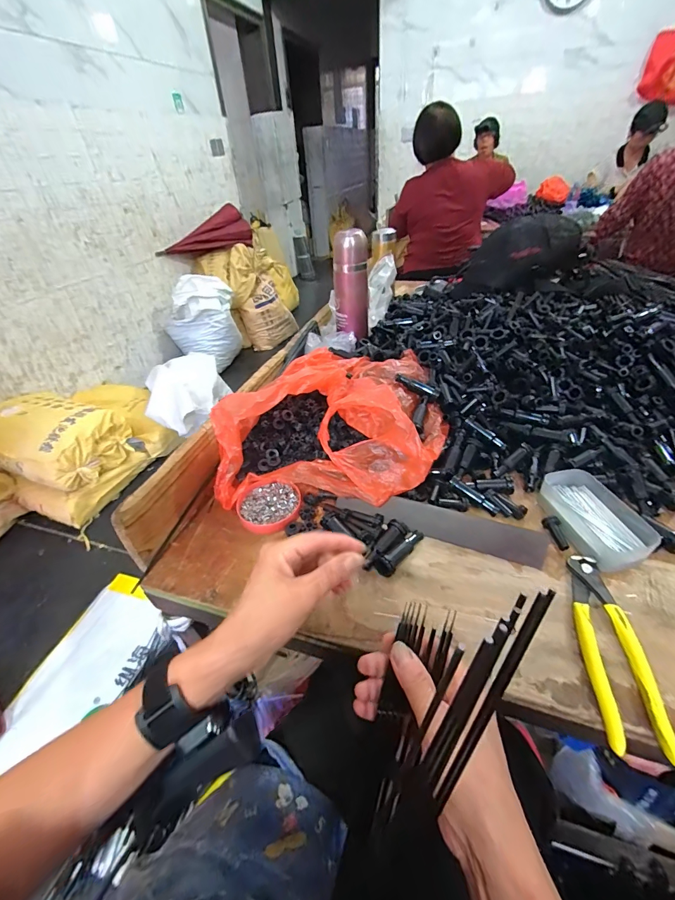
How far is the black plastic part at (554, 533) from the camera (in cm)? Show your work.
Edge pixels: (545, 517), (568, 550)
Real size: about 4.6 cm
Apparent size = sqrt((568 - 545)^2 + (550 - 517)^2) = 40 px
Focal length: about 370 px
Depth = focal length * real size / apparent size = 370 * 4.6 / 40 = 42.5 cm
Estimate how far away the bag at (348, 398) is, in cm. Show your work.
Edge pixels: (211, 425), (447, 425)
Real size: about 33.7 cm
Apparent size = 447 - 211 = 236 px
Depth = focal length * real size / apparent size = 370 * 33.7 / 236 = 52.8 cm
